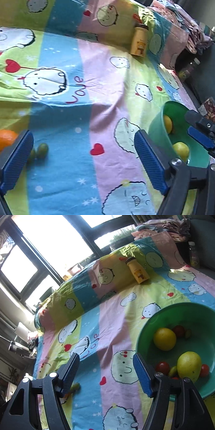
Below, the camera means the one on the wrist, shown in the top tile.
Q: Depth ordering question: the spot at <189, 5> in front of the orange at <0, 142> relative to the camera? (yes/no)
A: no
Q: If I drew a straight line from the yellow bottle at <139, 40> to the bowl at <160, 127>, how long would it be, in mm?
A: About 392 mm.
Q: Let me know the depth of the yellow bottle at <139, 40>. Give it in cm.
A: Estimated at 54.2 cm.
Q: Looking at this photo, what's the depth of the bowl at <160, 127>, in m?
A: Around 0.297 m.
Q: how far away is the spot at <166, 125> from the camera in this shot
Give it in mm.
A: Close to 347 mm.
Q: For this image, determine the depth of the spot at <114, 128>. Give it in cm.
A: About 30.0 cm.
